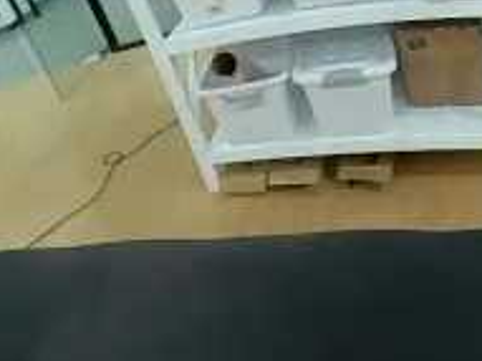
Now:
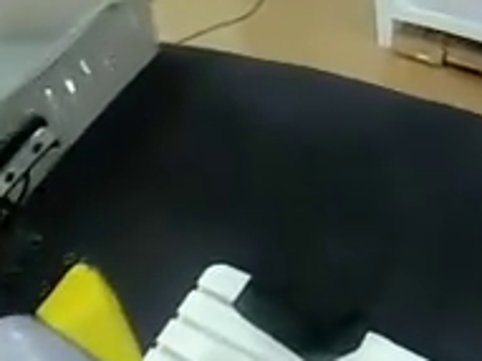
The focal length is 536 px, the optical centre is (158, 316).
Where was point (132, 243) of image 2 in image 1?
out of view
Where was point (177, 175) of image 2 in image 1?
out of view
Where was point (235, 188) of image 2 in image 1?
out of view
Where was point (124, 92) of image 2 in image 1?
out of view
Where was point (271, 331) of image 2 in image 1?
out of view
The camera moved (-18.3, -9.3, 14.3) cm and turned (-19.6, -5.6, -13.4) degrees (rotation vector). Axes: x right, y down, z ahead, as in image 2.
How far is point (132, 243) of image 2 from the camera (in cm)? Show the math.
In image 1: out of view, so can't triangulate
Estimated depth ≈ 33.4 cm
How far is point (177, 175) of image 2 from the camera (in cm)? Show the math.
In image 1: out of view, so can't triangulate
Estimated depth ≈ 35.0 cm
